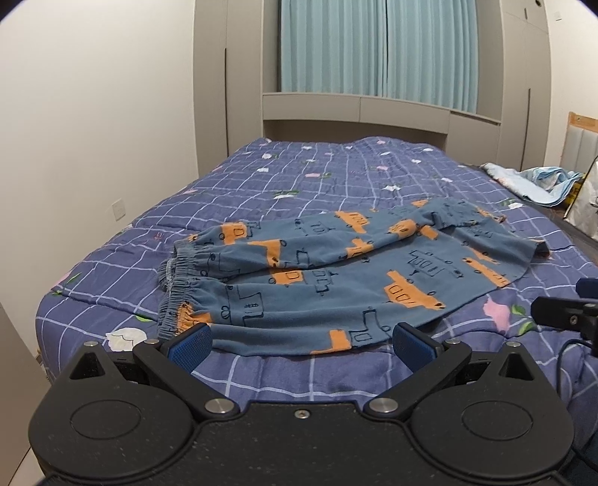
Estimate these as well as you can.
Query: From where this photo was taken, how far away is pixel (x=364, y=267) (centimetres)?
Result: 36.2 cm
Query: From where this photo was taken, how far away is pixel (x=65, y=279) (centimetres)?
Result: 31.1 cm
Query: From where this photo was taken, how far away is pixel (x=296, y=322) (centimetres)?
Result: 25.5 cm
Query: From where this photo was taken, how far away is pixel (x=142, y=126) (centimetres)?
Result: 130.9 cm
